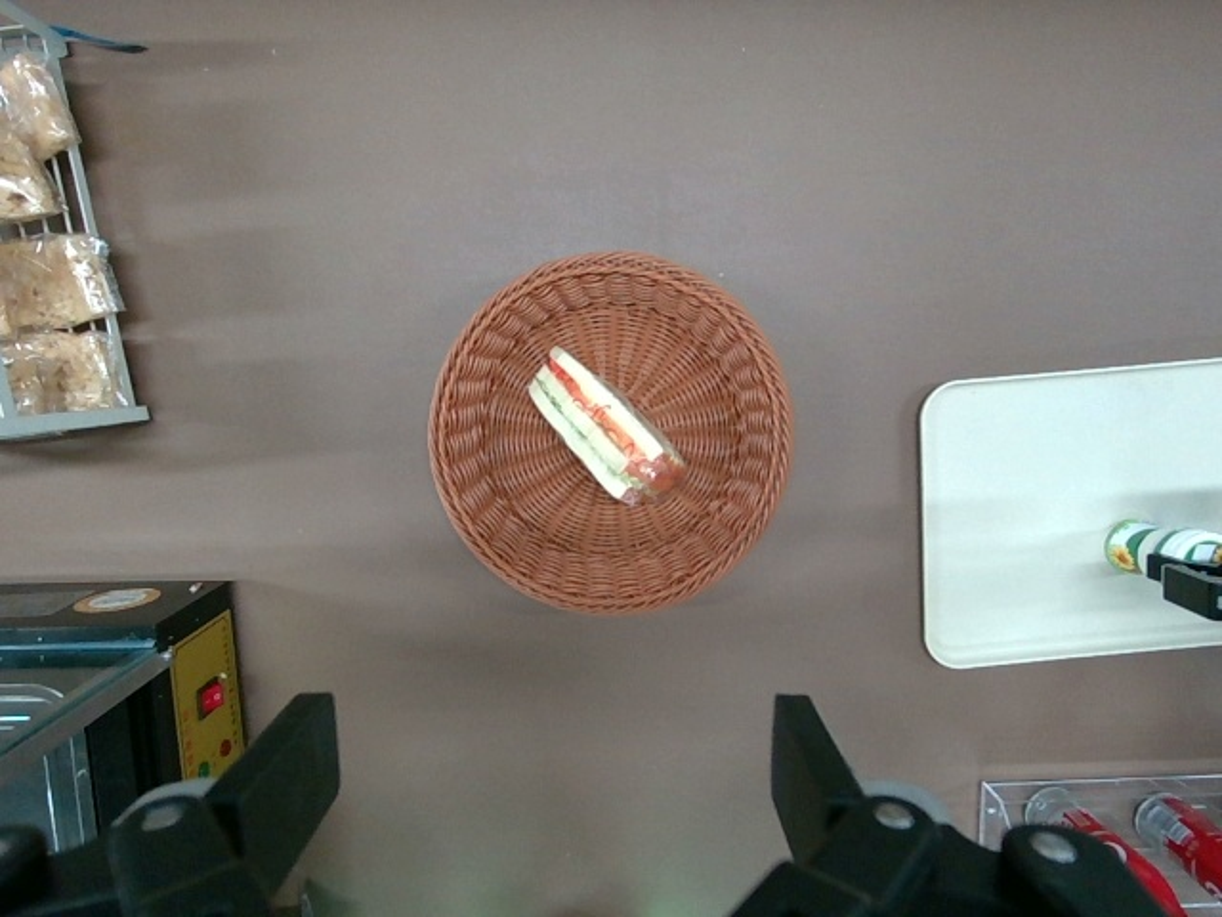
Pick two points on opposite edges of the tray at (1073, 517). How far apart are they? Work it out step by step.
True size ≈ 25.2 cm
Opposite edges: (1061, 373), (1086, 655)
Apparent size = √((1086 - 1061)² + (655 - 373)²) = 283 px
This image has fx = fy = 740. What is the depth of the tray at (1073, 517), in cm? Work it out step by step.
Depth = focal length × true size / apparent size = 740 × 25.2 / 283 = 65.9 cm
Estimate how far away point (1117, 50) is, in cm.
58.4
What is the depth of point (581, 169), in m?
0.59
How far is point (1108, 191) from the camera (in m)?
0.60
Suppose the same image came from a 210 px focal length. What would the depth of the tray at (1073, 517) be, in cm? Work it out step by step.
Depth = focal length × true size / apparent size = 210 × 25.2 / 283 = 18.7 cm
